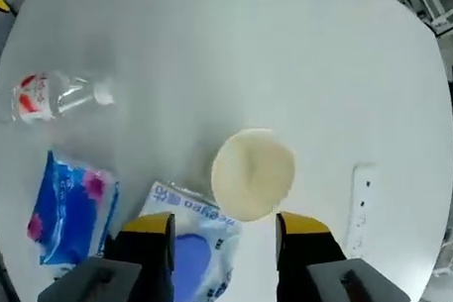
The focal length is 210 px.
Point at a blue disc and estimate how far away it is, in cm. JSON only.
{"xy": [197, 248], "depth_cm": 19.7}
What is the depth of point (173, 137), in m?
0.225
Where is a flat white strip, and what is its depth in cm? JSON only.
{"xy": [361, 203], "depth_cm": 25.8}
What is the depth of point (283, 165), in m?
0.161
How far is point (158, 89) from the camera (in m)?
0.229
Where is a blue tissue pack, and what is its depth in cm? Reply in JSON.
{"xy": [72, 208], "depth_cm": 16.2}
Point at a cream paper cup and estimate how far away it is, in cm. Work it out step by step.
Pixel: (253, 174)
Opposite edges: (219, 207), (281, 142)
Apparent size = sqrt((281 - 219)**2 + (207 - 142)**2) = 90 px
Real size ~ 6.9 cm
Distance = focal length * real size / apparent size = 210 * 6.9 / 90 = 16.1 cm
